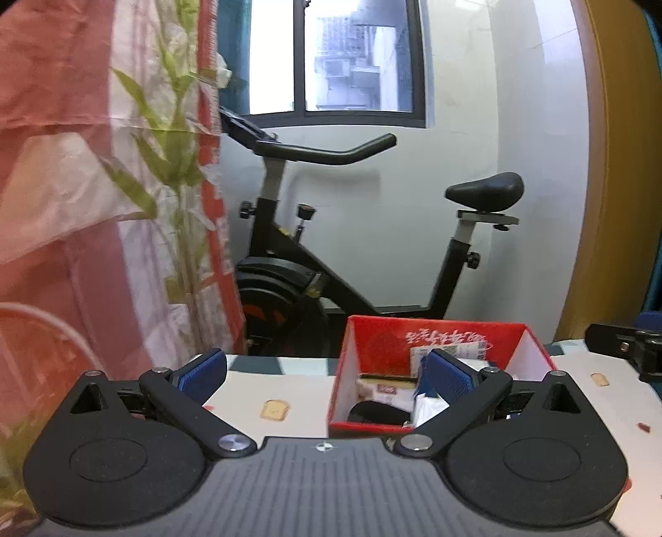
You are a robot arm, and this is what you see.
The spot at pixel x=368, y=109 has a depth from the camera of 111.6 centimeters.
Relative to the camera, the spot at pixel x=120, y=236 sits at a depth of 36.8 centimeters.
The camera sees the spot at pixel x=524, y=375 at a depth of 40.4 centimeters.
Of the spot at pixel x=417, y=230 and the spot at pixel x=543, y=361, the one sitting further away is the spot at pixel x=417, y=230.
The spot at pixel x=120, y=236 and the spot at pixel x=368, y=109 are 108.4 centimeters apart.
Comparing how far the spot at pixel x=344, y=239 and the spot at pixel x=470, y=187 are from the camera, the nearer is the spot at pixel x=470, y=187.
